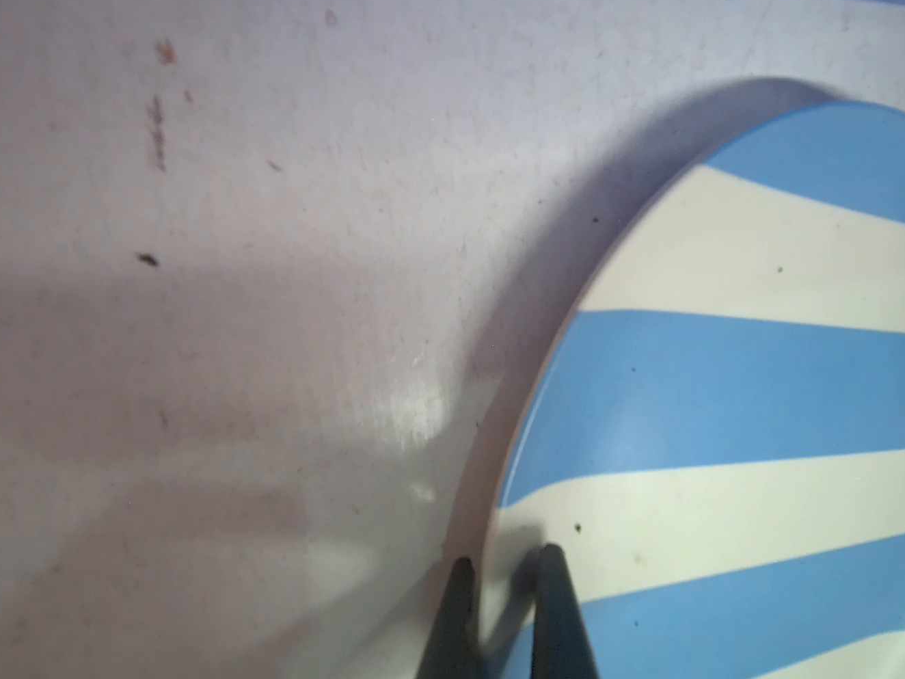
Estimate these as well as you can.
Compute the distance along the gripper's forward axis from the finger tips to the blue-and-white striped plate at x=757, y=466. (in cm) 2.7cm
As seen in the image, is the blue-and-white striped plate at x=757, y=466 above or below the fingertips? Above
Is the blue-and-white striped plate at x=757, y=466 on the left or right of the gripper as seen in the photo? Right
